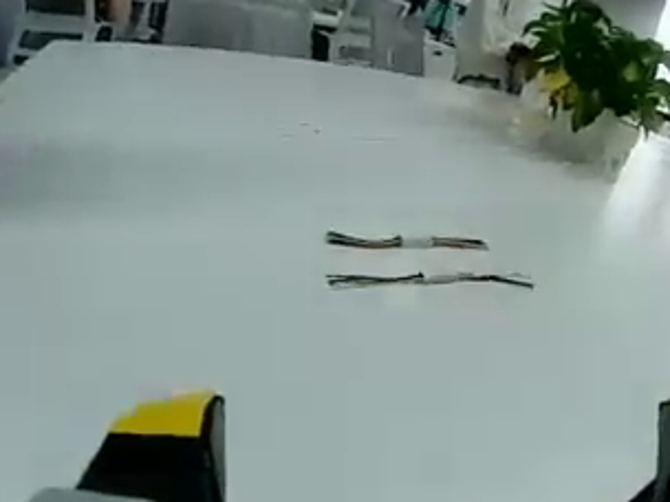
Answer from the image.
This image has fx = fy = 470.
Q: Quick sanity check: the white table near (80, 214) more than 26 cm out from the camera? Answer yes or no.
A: yes
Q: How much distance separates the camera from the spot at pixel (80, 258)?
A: It's about 30.7 cm away.
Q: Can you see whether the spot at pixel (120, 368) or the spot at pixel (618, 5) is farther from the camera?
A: I think the spot at pixel (618, 5).
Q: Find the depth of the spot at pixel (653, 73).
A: Roughly 66.5 cm.
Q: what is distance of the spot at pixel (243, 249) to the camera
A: Estimated at 36.4 cm.
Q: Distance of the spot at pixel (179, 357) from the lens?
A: 25.6 cm.
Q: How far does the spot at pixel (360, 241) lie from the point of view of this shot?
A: Maybe 40.6 cm.
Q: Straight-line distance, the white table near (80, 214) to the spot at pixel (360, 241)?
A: Approximately 24.7 cm.
